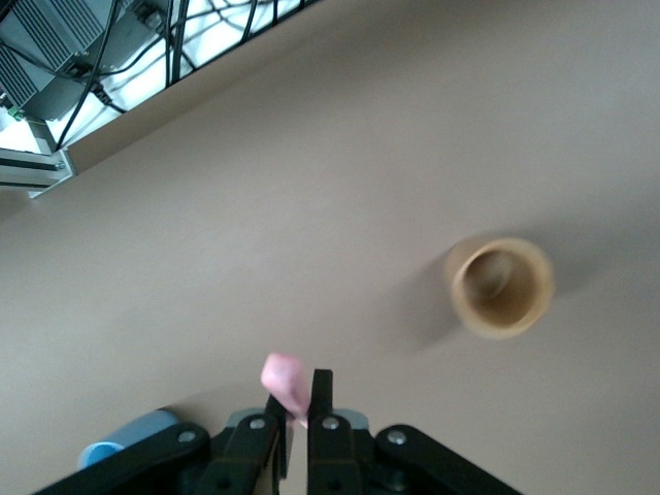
Need the farther of the tan-brown cup @ <500, 288> and the chopstick @ <282, 378> from the camera. Tell me briefly. Answer: Probably the tan-brown cup.
depth from camera for pixel <233, 124>
Use metres. No need to be exact. Tell me briefly. Answer: Maybe 0.51m.
distance camera pixel <80, 138>
Use metres. No need to be exact. Tell me briefly. Answer: Roughly 0.55m.
From the camera's point of view, which is nearer: pixel <616, 307> or pixel <275, 411>? Tell me briefly. Answer: Pixel <275, 411> is closest.
Depth comparison between pixel <41, 365> and pixel <250, 126>: which is farther? Tell me briefly. Answer: The farther one is pixel <41, 365>.
Please report the distance between the lens and pixel <84, 119>. Use metres. No need to be exact. Tell me briefly. Answer: It's roughly 0.54m from the lens.
